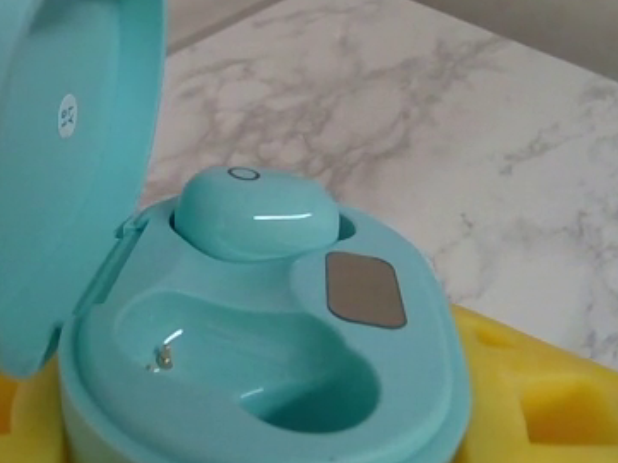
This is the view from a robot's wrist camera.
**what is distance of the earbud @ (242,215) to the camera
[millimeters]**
About 79 mm.

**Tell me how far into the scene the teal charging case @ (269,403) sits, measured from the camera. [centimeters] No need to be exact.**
About 6 cm.

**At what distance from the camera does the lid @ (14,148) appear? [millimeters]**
About 68 mm.

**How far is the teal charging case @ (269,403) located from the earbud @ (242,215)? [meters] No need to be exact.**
About 0.02 m.

